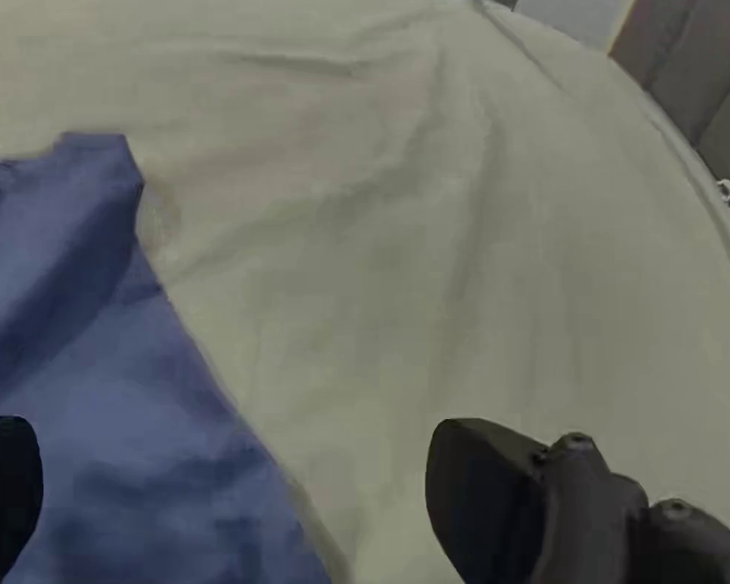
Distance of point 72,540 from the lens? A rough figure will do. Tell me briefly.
It's roughly 9 cm from the lens.
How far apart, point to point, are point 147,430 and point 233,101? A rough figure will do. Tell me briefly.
approx 19 cm
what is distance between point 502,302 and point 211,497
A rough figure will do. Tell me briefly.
My estimate is 15 cm.
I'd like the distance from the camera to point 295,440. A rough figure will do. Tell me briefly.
It's about 13 cm away.
